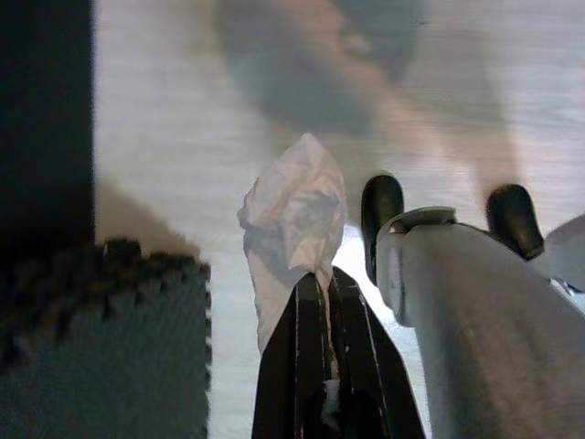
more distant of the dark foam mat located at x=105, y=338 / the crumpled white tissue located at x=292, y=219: The dark foam mat
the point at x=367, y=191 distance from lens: 62.6 cm
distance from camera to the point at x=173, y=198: 66.1 cm
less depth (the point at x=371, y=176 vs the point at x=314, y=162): The point at x=314, y=162
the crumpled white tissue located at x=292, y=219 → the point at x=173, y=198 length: 58.5 cm
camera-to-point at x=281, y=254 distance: 11.9 cm
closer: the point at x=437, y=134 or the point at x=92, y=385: The point at x=92, y=385
